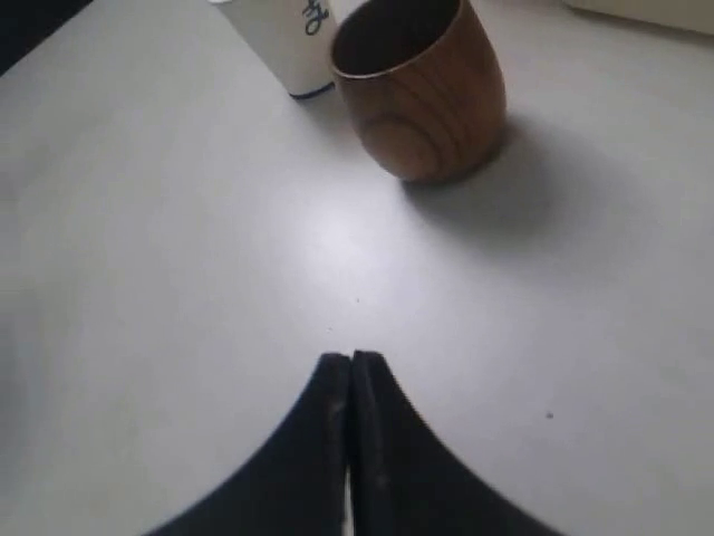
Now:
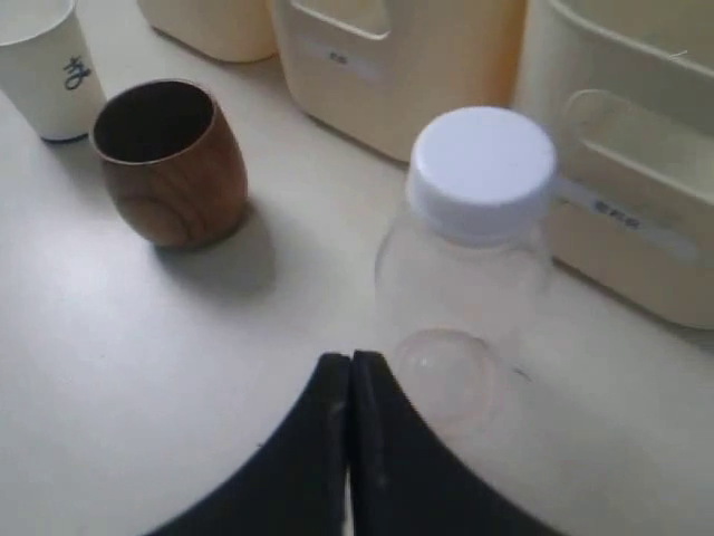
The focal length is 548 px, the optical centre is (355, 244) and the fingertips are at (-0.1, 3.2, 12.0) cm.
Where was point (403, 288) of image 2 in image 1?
out of view
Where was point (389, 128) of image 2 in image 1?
[700, 3]
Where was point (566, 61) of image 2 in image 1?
out of view
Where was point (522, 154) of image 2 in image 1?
out of view
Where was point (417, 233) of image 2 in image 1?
out of view
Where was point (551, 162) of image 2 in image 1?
out of view
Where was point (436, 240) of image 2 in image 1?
out of view
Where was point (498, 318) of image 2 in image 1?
out of view
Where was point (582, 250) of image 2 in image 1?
out of view
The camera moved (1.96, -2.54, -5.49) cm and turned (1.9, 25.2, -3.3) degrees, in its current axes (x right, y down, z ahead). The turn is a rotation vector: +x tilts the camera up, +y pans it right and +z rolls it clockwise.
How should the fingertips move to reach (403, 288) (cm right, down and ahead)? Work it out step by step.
In image 1: out of view, so can't triangulate
Estimated depth: about 18.7 cm
Right of the camera = (x - centre x) * depth / focal length = (403 - 355) * 18.7 / 548 = 1.6 cm
Down from the camera = (y - centre y) * depth / focal length = (288 - 244) * 18.7 / 548 = 1.5 cm
Offset = (right, down, depth) - fingertips = (1.6, 1.5, 18.7) - (-0.1, 3.2, 12.0) = (1.7, -1.7, 6.7) cm
Between the fingers? no
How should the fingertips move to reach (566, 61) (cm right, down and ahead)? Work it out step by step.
In image 1: out of view, so can't triangulate
Estimated depth: about 21.5 cm
Right of the camera = (x - centre x) * depth / focal length = (566 - 355) * 21.5 / 548 = 8.3 cm
Down from the camera = (y - centre y) * depth / focal length = (61 - 244) * 21.5 / 548 = -7.2 cm
Offset = (right, down, depth) - fingertips = (8.3, -7.2, 21.5) - (-0.1, 3.2, 12.0) = (8.4, -10.4, 9.5) cm
Between the fingers? no
